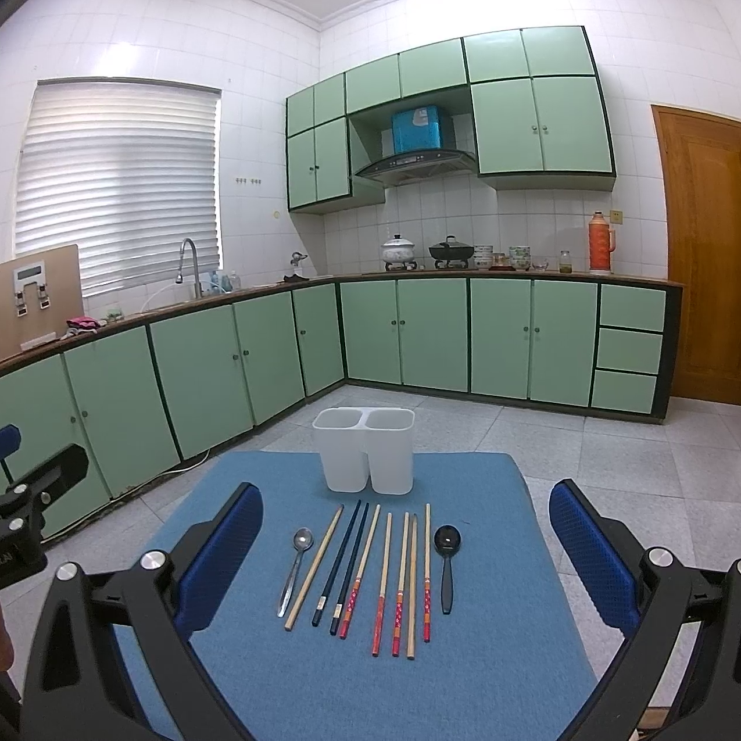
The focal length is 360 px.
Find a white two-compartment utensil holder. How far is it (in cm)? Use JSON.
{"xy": [358, 443], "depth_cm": 52.1}
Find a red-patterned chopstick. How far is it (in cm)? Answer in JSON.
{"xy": [352, 600], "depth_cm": 34.8}
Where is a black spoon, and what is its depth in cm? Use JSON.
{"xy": [446, 537], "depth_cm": 43.4}
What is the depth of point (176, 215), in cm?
172.3
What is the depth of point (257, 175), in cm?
219.4
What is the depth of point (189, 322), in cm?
144.9
